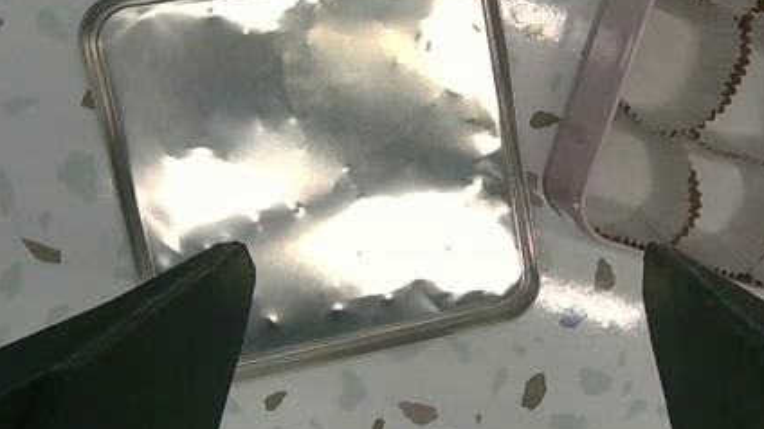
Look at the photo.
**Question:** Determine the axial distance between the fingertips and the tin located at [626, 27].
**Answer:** 16.4cm forward.

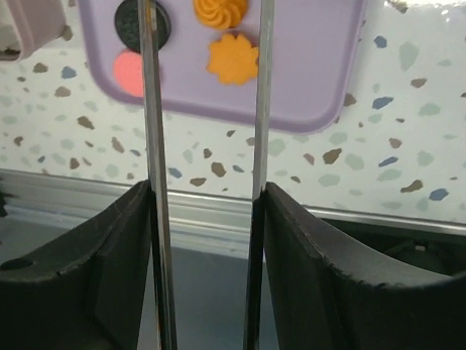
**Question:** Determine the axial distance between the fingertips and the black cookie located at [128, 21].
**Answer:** 19.4cm forward.

